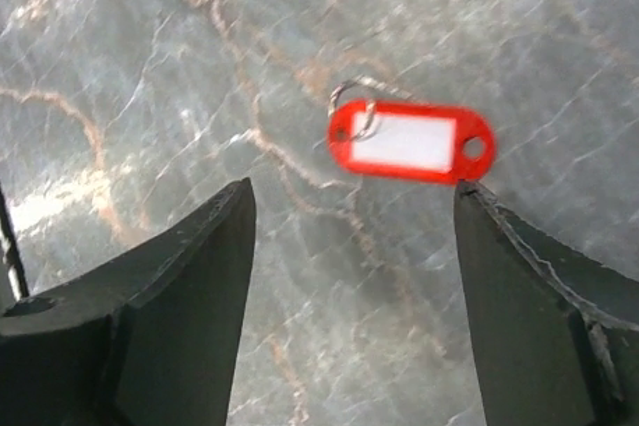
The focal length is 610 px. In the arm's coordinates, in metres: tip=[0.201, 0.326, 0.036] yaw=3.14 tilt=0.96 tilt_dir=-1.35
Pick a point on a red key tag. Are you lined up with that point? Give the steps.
Red key tag: at (398, 140)
Spot straight below the gripper: (385, 186)
Gap right in the image ≈ 0.005 m
Gap up in the image ≈ 0.013 m
Image right, in the arm's axes = (cos(yaw), sin(yaw)) = (cos(3.14), sin(3.14)) = (-1.000, 0.002)
Image up, in the arm's axes = (-sin(yaw), cos(yaw)) = (-0.002, -1.000)
Move = gap right * image right + gap up * image up = 0.005 * (-1.000, 0.002) + 0.013 * (-0.002, -1.000) = (-0.005, -0.013) m
Target = tip + move = (0.201, 0.326) + (-0.005, -0.013) = (0.196, 0.313) m
Length of the move = sqrt((-0.005)^2 + (-0.013)^2) = 0.014 m
Lined up (within 0.02 m)? 0.014 < 0.02, so yes
